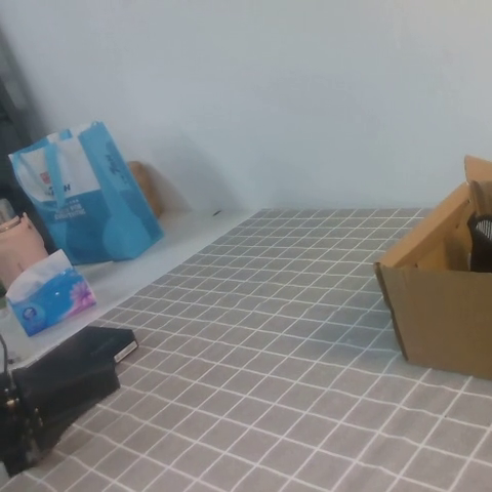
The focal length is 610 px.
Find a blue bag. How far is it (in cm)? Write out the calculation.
Location: (87, 190)
Edges: (51, 134), (122, 260)
Size in the image = sqrt((122 - 51)^2 + (260 - 134)^2) = 145 px
Real size: about 29.0 cm
Distance = focal length * real size / size in the image = 610 * 29.0 / 145 = 122.0 cm
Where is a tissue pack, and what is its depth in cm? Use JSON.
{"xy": [47, 297], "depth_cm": 109.1}
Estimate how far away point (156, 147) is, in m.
1.47
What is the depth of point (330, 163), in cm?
115.1
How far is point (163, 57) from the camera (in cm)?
128.7
